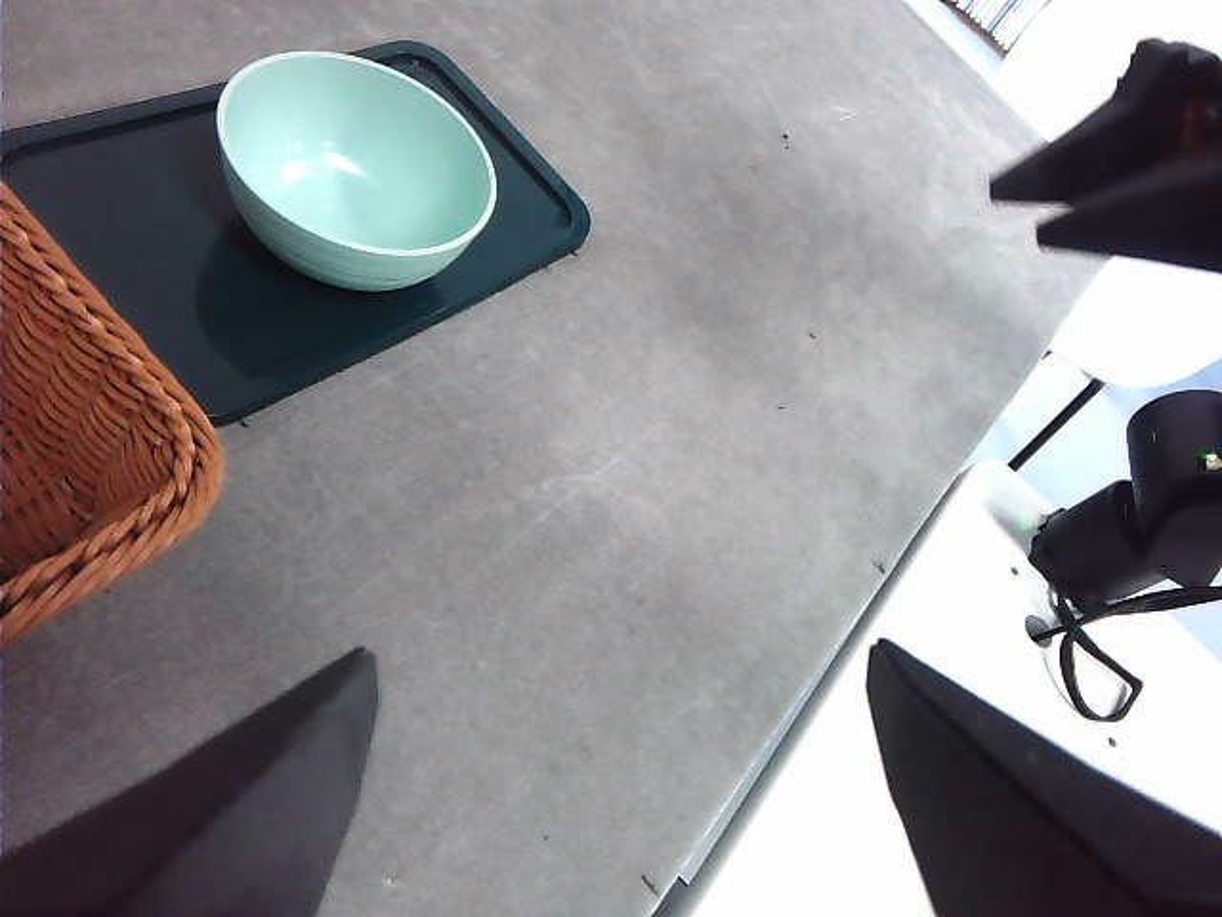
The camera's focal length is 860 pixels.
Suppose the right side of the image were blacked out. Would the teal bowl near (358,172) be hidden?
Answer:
No.
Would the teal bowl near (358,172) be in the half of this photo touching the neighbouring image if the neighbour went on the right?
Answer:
No.
